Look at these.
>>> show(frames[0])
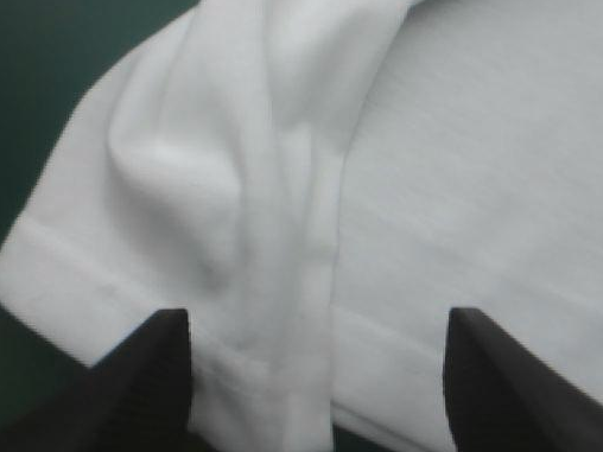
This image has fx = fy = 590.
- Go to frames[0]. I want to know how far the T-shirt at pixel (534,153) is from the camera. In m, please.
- 0.147 metres.
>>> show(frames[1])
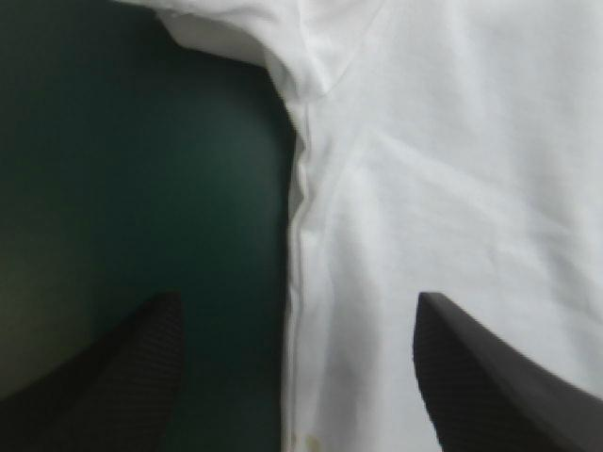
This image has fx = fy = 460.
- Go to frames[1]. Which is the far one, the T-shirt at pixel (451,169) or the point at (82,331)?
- The T-shirt at pixel (451,169).
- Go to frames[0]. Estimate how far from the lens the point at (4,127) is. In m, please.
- 0.164 metres.
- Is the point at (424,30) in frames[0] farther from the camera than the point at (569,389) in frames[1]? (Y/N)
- Y.
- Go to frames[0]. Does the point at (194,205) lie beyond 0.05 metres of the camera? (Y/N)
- Y.
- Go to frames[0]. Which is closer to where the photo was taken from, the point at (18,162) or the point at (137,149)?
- The point at (137,149).
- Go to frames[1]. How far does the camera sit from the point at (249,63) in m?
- 0.145 metres.
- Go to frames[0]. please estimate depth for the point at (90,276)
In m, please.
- 0.146 metres.
